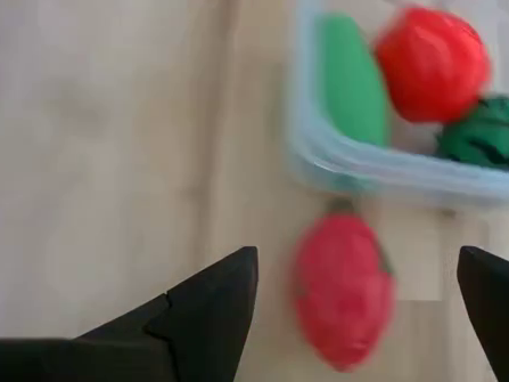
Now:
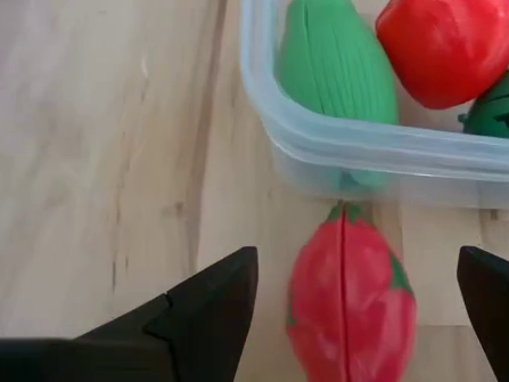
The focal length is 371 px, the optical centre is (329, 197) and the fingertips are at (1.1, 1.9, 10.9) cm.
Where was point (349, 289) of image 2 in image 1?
[345, 272]
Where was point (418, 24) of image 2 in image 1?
[412, 58]
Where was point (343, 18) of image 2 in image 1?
[351, 42]
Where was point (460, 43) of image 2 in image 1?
[443, 78]
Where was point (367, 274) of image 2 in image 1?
[359, 261]
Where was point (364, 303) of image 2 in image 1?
[356, 284]
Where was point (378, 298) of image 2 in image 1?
[367, 280]
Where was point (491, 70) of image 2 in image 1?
[463, 99]
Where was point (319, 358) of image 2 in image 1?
[319, 323]
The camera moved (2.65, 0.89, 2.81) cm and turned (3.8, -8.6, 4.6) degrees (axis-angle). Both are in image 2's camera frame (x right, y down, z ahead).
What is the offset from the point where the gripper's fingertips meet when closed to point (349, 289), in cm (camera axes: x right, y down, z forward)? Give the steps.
In image 1: (345, 272)
Lens distortion: small
Without the rotation = (345, 272) rotated by (-3.8, 8.6, -4.6) degrees = (410, 296)
Shift in x = 410 - 349 = 61 px
Pixels from centre = 410 - 329 = 81 px
Depth = (focal length × move right - pixels from centre × move ahead) / shift = (371 × 2.65 - 81 × 2.81) / 61 = (983.15 - 227.61) / 61 = 755.54 / 61 = 12.4 cm
Right of the camera = (x - centre x) × depth / focal length = (349 - 329) × 12.4 / 371 = 0.7 cm
Down from the camera = (y - centre y) × depth / focal length = (289 - 197) × 12.4 / 371 = 3.1 cm
Offset = (right, down, depth) - fingertips = (0.7, 3.1, 12.4) - (1.1, 1.9, 10.9) = (-0.4, 1.2, 1.5) cm
Is that point where the fingertips would close? maybe
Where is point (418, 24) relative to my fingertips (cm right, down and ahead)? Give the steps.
In image 1: (412, 58)
Lens distortion: small
Without the rotation = (412, 58) rotated by (-3.8, 8.6, -4.6) degrees = (459, 72)
Shift in y = 72 - 24 = 48 px
Pixels from centre = 72 - 197 = -125 px
Depth = (focal length × move down - pixels from centre × move ahead) / shift = (371 × 0.89 - (-125) × 2.81) / 48 = (330.19 - (-351.25)) / 48 = 681.44 / 48 = 14.2 cm
Right of the camera = (x - centre x) × depth / focal length = (418 - 329) × 14.2 / 371 = 3.4 cm
Down from the camera = (y - centre y) × depth / focal length = (24 - 197) × 14.2 / 371 = -6.6 cm
Offset = (right, down, depth) - fingertips = (3.4, -6.6, 14.2) - (1.1, 1.9, 10.9) = (2.3, -8.5, 3.3) cm
Is that point where the fingertips would close? no
